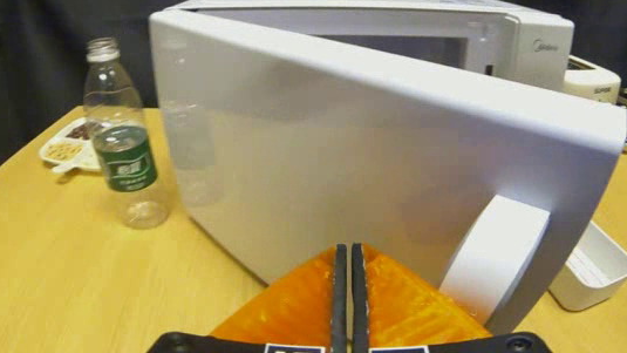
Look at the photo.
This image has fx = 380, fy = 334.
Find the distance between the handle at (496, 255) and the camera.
Around 10.5cm.
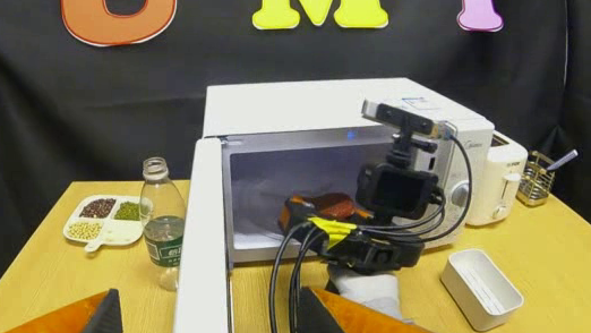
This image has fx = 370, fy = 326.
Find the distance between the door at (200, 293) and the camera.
Around 17.8cm.
